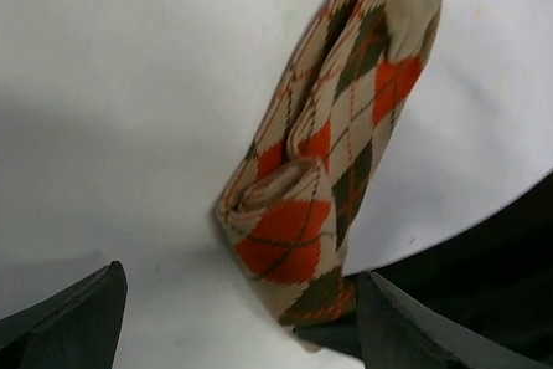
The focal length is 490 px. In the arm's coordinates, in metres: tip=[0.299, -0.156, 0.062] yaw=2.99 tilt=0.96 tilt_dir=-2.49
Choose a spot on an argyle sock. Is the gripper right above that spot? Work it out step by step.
Argyle sock: pixel (288, 206)
Going straight down, the gripper lands at: (155, 244)
Error right in the image ≈ 0.035 m
Error up in the image ≈ 0.014 m
Image right, in the arm's axes = (cos(yaw), sin(yaw)) = (cos(2.99), sin(2.99)) = (-0.989, 0.151)
Image up, in the arm's axes = (-sin(yaw), cos(yaw)) = (-0.151, -0.989)
Move = error right × image right + error up × image up = 0.035 × (-0.989, 0.151) + 0.014 × (-0.151, -0.989) = (-0.037, -0.009) m
Target = tip + move = (0.299, -0.156) + (-0.037, -0.009) = (0.262, -0.165) m
Distance to move = √((-0.037)² + (-0.009)²) = 0.038 m
Lined up (within 0.02 m)? 0.038 ≥ 0.02, so no
